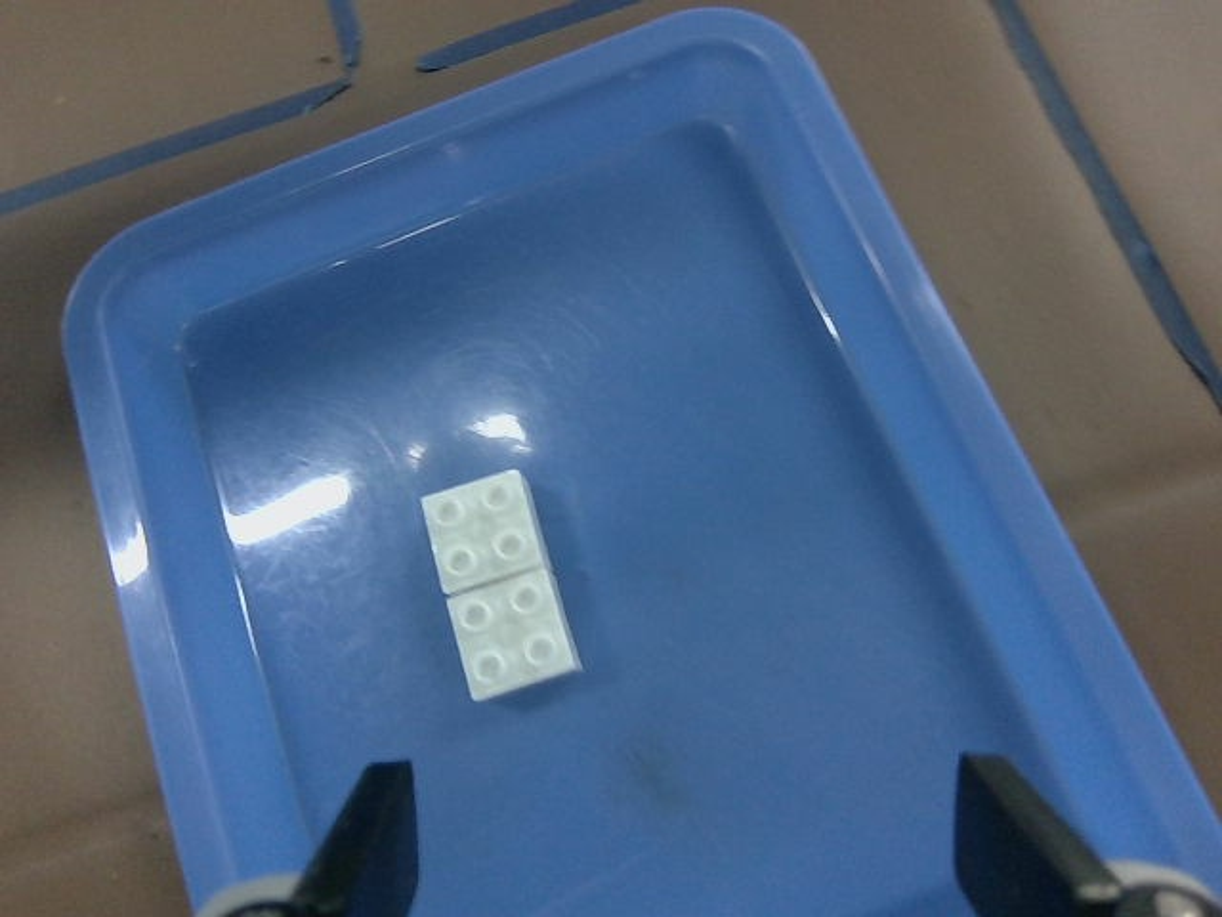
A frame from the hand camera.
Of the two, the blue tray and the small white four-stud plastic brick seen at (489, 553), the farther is the blue tray.
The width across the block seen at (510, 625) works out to 3.3 cm.
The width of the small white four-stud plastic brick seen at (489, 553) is 3.1 cm.
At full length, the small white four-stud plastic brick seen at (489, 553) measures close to 6.3 cm.
